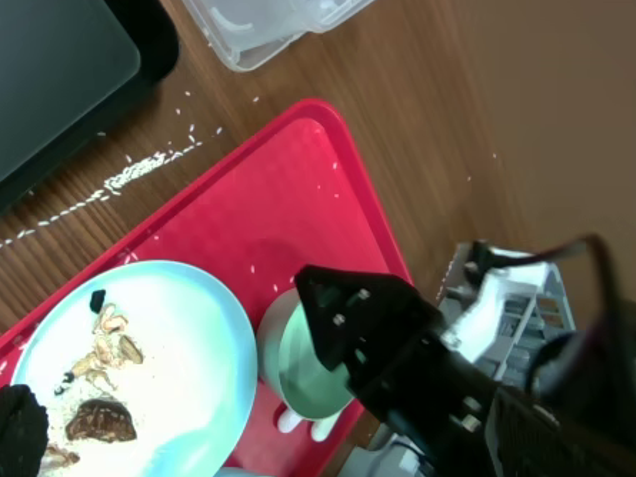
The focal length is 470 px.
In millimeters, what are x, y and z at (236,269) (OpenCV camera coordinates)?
(-68, 25, 379)

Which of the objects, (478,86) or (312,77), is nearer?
(312,77)

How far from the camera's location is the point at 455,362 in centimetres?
26.0

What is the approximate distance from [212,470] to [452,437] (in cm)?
19.9

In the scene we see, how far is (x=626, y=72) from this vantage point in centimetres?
55.2

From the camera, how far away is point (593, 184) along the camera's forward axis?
66.4 cm

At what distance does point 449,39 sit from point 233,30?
34.1 cm

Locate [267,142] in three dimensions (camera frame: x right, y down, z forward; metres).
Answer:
(-0.044, -0.083, 0.397)

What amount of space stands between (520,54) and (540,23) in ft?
0.137

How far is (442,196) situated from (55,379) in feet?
1.570

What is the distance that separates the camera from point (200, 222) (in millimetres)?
353

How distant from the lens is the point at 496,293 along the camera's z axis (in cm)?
29.7

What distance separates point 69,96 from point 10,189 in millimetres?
71

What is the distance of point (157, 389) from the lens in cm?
32.2

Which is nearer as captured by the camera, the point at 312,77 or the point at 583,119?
the point at 312,77

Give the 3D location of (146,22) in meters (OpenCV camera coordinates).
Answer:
(-0.112, -0.142, 0.294)

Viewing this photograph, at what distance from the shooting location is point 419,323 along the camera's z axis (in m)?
0.259

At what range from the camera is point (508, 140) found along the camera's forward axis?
0.686 m

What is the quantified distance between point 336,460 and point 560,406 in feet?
1.080

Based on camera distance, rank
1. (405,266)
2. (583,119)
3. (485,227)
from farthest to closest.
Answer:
1. (485,227)
2. (583,119)
3. (405,266)

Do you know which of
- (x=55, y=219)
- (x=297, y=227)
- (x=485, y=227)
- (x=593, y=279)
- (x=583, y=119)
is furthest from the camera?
(x=593, y=279)

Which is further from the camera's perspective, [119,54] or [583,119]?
[583,119]

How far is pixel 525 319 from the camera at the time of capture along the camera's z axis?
544 millimetres
